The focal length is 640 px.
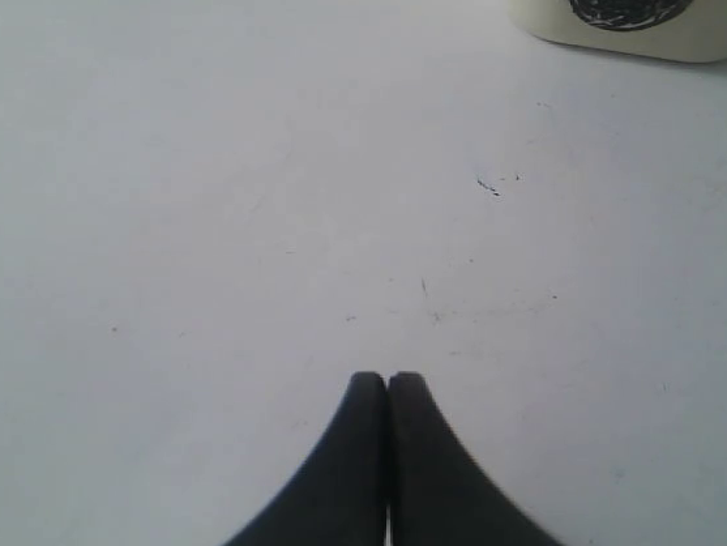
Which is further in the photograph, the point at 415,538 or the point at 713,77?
the point at 713,77

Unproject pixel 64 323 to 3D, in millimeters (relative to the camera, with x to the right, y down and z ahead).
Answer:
(-118, 20, 259)

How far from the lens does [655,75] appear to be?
1.221 ft

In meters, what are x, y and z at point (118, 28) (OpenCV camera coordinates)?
(-0.155, -0.155, 0.409)

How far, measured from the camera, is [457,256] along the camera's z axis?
0.281 meters

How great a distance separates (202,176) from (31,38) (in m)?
0.181

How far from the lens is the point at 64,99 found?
14.07 inches

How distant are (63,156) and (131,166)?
0.036 metres

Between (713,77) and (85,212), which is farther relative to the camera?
(713,77)

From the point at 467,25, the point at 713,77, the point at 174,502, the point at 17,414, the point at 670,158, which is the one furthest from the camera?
the point at 467,25

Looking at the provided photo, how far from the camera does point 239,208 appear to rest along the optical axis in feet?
0.988

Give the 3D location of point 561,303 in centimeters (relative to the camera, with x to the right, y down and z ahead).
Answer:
(8.2, 1.3, 26.4)

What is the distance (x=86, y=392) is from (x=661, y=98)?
325 mm

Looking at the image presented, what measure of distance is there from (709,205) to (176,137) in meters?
0.266

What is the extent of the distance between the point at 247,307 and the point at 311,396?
0.050 meters

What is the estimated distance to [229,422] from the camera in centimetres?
23.1

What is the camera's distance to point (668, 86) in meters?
0.364

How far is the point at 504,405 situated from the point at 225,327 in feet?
0.366

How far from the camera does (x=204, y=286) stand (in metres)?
0.270

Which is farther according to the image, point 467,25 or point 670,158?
point 467,25

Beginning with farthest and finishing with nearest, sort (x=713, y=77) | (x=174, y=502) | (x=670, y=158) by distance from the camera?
(x=713, y=77) → (x=670, y=158) → (x=174, y=502)

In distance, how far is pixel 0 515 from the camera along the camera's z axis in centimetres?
21.2

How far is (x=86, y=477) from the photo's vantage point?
0.718 feet
